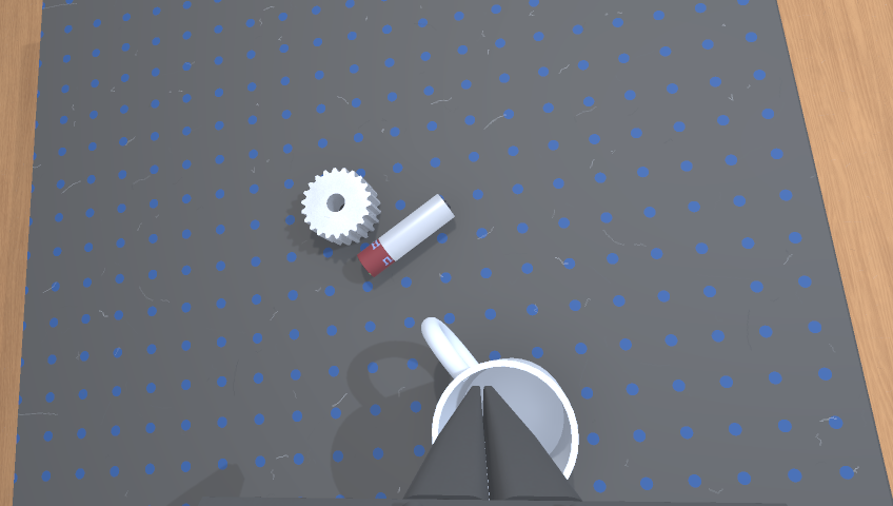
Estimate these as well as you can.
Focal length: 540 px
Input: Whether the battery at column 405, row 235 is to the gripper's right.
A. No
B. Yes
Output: A
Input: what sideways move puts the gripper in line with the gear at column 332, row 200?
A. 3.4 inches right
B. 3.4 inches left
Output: B
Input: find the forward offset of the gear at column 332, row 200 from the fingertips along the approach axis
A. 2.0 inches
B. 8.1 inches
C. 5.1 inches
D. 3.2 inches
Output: B
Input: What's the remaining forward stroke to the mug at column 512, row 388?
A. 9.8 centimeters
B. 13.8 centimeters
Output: B
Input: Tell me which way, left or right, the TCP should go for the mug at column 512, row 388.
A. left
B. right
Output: B
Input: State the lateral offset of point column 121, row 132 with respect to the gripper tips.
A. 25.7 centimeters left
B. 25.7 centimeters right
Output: A
